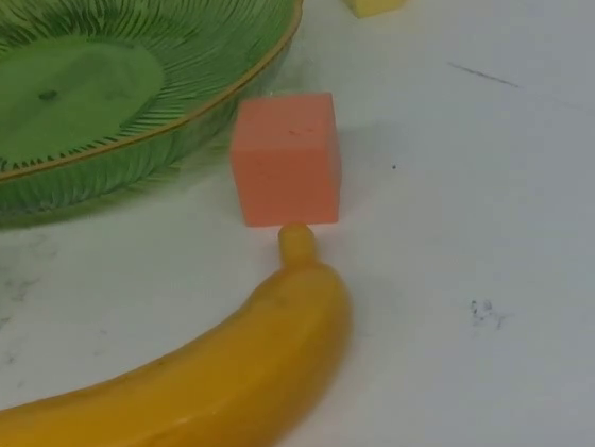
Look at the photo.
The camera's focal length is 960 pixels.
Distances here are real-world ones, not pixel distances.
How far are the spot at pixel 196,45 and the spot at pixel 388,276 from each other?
19.5 centimeters.

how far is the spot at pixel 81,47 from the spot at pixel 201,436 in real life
29.0 centimeters.

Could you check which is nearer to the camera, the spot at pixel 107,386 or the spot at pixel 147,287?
The spot at pixel 107,386.

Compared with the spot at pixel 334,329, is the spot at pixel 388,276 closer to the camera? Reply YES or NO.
NO.

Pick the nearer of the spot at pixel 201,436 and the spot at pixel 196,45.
The spot at pixel 201,436.

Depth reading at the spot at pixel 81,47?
49.6 centimeters.

